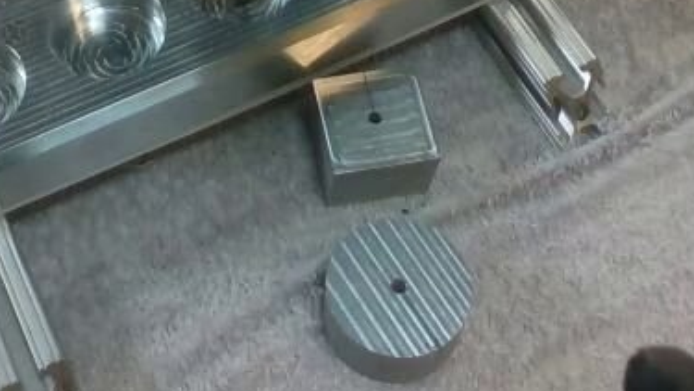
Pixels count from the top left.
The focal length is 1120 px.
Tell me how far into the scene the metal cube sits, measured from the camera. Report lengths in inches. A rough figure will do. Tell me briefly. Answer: Approximately 16 in.
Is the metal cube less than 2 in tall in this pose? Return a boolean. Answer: true
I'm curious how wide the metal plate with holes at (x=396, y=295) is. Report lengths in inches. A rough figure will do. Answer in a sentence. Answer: I'd estimate 2 in.
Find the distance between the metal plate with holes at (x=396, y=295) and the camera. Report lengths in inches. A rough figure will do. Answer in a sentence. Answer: The camera is 15 in from the metal plate with holes at (x=396, y=295).
